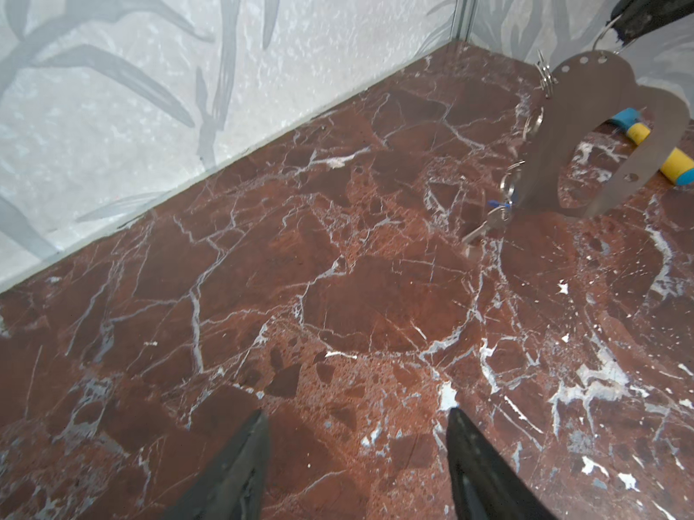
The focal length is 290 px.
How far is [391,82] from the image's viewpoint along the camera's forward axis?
50.8 centimetres

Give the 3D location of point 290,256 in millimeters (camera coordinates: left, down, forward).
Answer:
(59, -4, 311)

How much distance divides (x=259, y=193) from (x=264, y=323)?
0.167 metres

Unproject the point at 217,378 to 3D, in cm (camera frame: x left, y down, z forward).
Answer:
(10.7, 9.2, 24.6)

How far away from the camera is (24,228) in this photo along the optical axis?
32.2cm

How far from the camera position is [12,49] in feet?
0.842

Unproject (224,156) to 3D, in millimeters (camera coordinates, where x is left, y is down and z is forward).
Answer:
(178, -141, 432)

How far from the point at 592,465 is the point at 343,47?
567 mm

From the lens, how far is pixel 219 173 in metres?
0.392

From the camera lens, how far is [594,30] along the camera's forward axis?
49.7 centimetres

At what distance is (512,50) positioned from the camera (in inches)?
23.62

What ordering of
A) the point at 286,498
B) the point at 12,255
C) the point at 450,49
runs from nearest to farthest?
the point at 286,498 < the point at 12,255 < the point at 450,49

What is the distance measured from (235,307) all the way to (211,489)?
23.0 cm

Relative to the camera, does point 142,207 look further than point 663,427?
Yes

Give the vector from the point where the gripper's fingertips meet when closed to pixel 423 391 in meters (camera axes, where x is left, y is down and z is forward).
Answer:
(-0.059, 0.048, 0.137)

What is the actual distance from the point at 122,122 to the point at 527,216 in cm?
46.7

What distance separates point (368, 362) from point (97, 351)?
23.8 cm

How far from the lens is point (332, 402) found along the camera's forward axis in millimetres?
231

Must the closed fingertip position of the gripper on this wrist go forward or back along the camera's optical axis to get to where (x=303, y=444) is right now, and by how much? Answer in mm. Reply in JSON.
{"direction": "forward", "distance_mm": 122}

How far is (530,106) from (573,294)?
0.323m

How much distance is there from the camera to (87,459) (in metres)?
0.220

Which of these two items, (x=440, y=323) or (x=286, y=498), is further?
(x=440, y=323)

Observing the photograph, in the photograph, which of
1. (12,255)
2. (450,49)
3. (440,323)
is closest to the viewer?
(440,323)

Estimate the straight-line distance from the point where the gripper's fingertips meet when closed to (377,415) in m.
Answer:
0.145

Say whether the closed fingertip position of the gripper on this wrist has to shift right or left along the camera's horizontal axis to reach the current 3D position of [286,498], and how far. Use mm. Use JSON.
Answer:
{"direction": "left", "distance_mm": 43}

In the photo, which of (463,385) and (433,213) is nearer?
(463,385)

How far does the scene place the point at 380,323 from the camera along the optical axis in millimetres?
265
